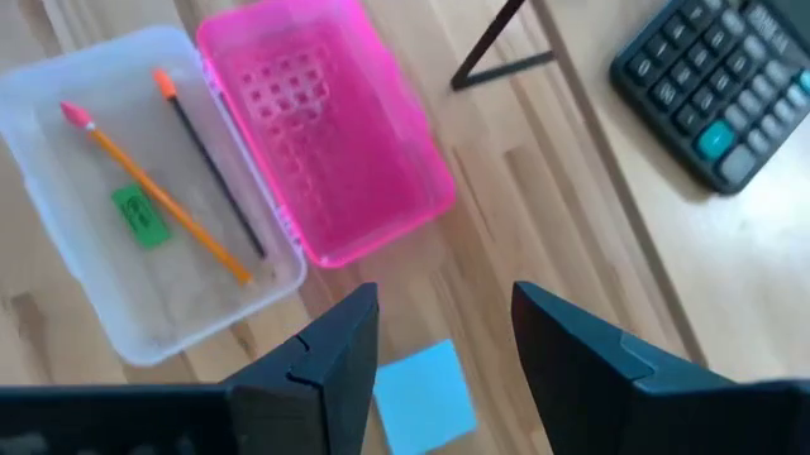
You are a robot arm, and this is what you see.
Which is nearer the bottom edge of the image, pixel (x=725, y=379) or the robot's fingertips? pixel (x=725, y=379)
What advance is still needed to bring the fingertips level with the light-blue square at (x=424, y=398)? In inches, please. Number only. 7.0
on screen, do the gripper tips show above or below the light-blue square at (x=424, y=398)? above
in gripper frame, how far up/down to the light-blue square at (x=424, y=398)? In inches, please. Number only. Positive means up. -7.9
